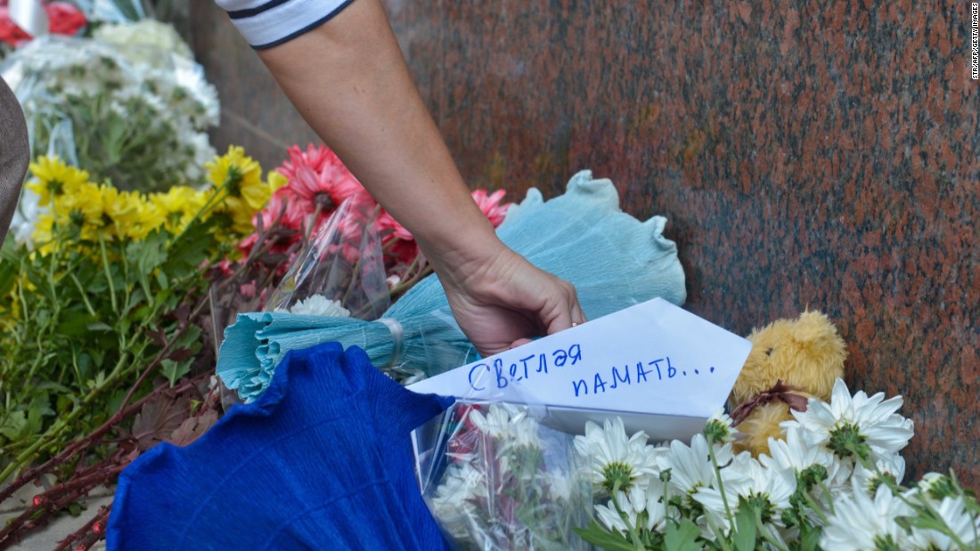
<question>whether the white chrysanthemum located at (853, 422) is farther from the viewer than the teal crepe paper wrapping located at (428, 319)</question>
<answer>Nope.</answer>
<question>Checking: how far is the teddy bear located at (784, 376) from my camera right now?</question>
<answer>~1088 millimetres.</answer>
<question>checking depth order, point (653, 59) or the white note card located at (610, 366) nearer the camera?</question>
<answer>The white note card located at (610, 366).</answer>
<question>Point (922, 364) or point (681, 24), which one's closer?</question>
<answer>Point (922, 364).</answer>
